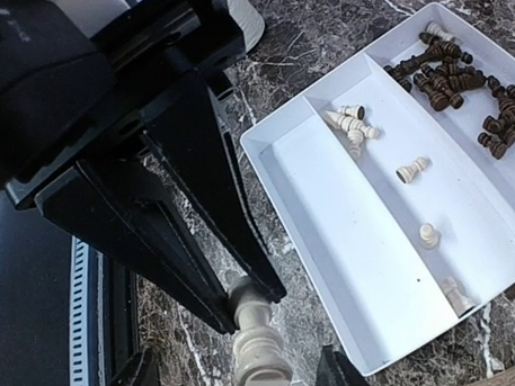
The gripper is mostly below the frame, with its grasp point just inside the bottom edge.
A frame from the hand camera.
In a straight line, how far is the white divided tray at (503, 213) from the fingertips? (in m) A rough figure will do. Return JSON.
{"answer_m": 0.27}

